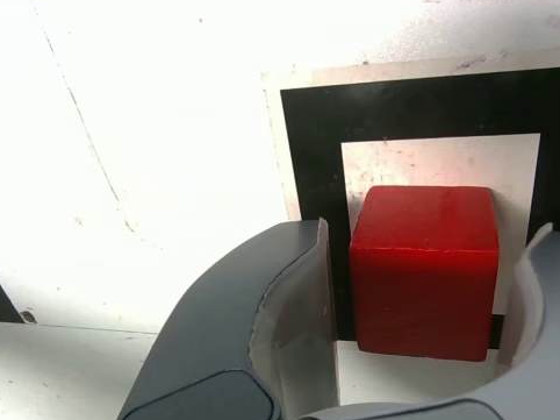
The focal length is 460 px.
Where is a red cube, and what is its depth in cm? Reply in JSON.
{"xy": [425, 246], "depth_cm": 12.2}
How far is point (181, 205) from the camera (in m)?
0.179
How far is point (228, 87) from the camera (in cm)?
14.9
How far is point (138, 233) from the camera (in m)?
0.192
